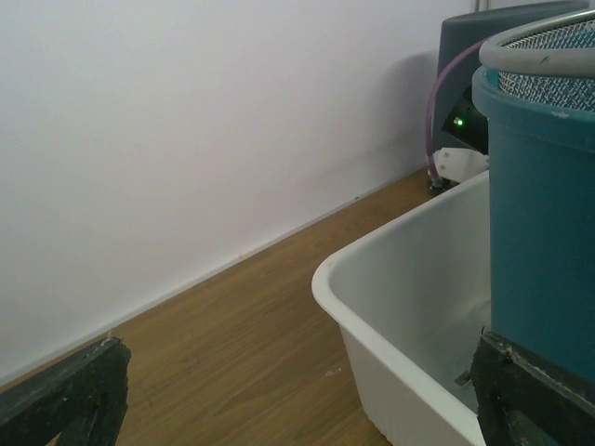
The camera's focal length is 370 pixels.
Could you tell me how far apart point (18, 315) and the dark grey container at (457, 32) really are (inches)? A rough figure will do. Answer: 28 inches.
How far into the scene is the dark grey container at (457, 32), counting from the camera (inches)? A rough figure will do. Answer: 21 inches.
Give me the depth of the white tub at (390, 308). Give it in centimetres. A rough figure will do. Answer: 33 centimetres.
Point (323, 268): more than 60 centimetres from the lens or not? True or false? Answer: False.
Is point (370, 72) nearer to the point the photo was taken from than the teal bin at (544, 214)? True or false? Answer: False.
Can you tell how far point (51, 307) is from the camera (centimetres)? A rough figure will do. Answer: 47 centimetres.
